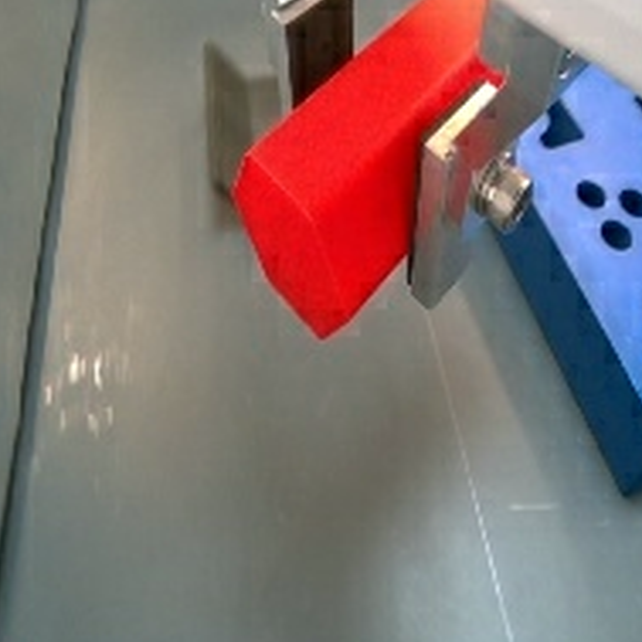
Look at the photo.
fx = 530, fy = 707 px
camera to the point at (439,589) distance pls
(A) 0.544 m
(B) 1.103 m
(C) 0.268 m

(C) 0.268 m

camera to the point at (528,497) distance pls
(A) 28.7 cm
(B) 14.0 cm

(A) 28.7 cm

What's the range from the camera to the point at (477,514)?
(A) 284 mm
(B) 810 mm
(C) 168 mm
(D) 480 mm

(A) 284 mm

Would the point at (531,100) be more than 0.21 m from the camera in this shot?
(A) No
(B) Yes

(A) No

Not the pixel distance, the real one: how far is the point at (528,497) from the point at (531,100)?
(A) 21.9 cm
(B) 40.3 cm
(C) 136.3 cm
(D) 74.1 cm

(A) 21.9 cm

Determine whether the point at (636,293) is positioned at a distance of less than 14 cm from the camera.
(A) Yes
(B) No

(B) No

